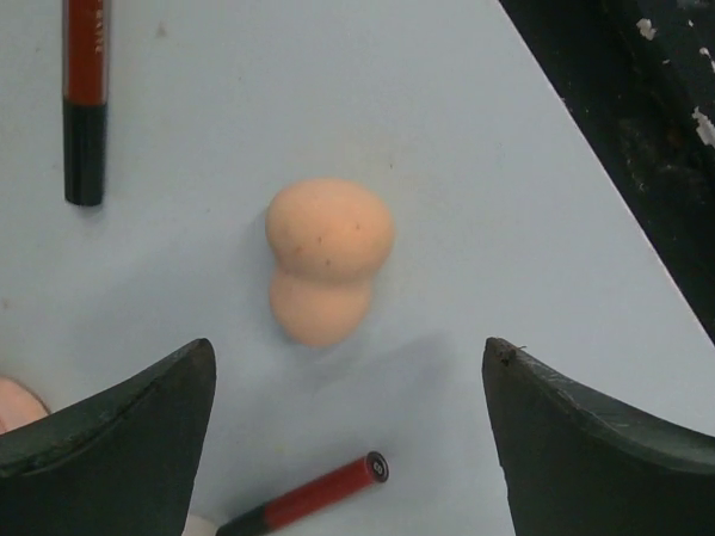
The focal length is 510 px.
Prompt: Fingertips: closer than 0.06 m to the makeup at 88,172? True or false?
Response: false

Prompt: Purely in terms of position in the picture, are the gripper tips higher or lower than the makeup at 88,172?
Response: lower

